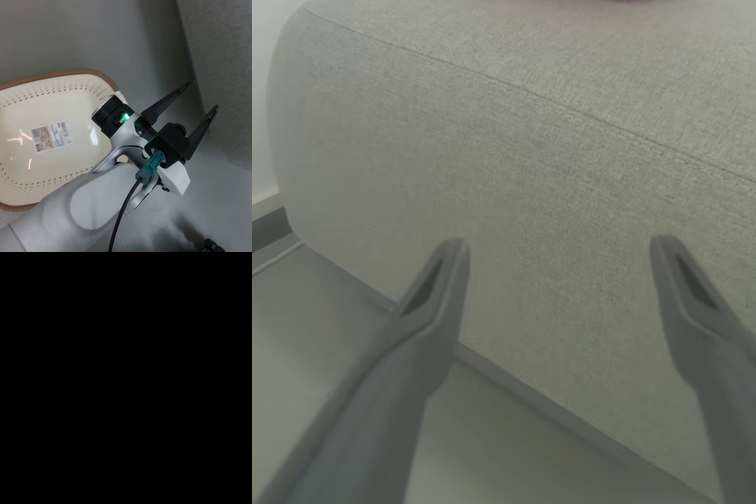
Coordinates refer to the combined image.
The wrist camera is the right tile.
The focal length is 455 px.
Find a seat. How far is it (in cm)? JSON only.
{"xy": [642, 142], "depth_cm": 25.2}
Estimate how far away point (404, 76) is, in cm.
30.3
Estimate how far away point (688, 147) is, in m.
0.247
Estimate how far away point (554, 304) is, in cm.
29.8
